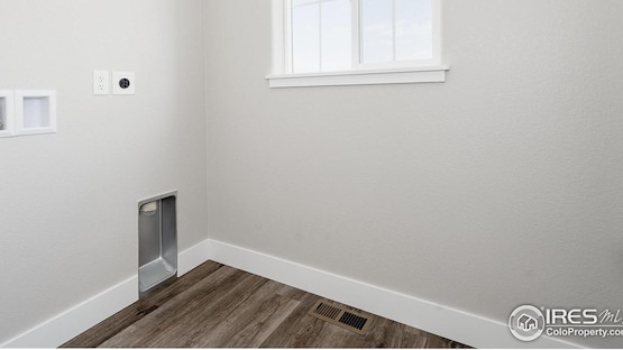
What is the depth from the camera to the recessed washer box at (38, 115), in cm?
161.6
